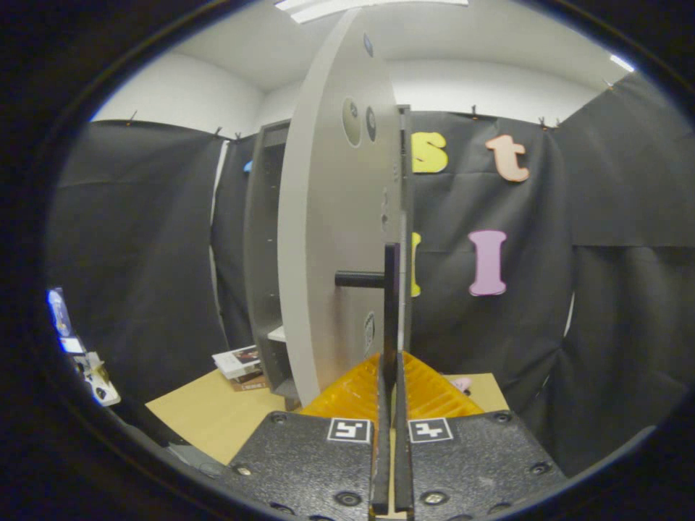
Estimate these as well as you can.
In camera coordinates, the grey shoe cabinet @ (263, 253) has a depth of 60.9cm.
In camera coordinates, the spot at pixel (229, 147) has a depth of 120.3cm.
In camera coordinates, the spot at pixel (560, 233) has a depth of 75.4cm.
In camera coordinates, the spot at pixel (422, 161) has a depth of 95.8cm.
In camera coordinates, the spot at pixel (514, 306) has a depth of 86.6cm.
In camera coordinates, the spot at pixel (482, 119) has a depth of 83.7cm.
